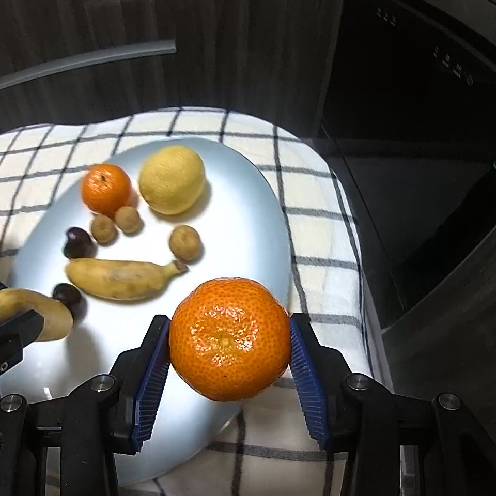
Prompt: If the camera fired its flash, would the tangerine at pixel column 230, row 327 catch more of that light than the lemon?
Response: yes

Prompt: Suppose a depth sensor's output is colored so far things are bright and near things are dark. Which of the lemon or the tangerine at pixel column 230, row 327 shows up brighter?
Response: the lemon

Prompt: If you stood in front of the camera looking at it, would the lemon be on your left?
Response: no

